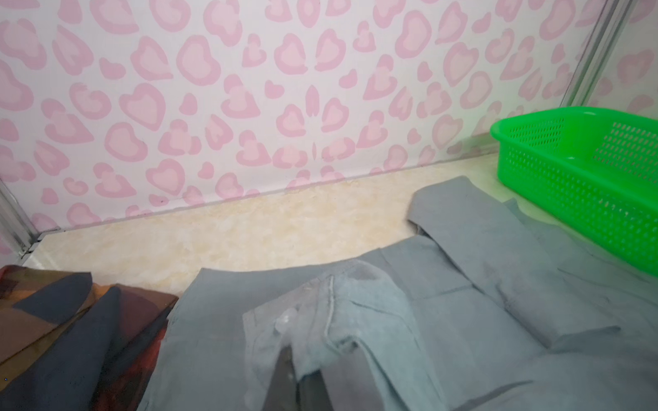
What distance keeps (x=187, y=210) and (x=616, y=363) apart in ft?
2.03

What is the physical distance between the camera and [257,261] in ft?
1.41

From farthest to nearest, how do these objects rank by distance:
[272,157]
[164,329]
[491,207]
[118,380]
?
[272,157], [491,207], [164,329], [118,380]

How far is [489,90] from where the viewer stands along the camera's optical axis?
0.65m

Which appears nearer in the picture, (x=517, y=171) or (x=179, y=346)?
(x=179, y=346)

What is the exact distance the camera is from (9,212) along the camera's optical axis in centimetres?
44.8

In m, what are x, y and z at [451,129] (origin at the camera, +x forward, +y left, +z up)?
(0.670, -0.269, 0.161)

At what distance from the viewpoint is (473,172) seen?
63.2cm

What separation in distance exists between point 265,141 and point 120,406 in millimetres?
435

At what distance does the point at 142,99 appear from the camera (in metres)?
0.45

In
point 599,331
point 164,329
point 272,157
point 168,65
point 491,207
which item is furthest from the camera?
point 272,157

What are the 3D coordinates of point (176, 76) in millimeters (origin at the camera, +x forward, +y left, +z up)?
(448, 262, 206)

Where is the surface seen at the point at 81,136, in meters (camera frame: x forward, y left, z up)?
(0.443, 0.439, 0.114)

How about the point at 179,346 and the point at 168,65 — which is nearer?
the point at 179,346

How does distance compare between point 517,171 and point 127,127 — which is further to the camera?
point 517,171

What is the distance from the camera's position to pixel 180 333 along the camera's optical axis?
0.954ft

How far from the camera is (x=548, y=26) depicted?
60.9 cm

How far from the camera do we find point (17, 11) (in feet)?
1.13

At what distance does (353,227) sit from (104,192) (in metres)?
0.49

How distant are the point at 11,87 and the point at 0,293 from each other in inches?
12.43

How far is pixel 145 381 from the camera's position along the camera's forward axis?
0.27 meters

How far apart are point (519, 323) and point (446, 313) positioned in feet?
0.25

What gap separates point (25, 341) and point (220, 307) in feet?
0.60
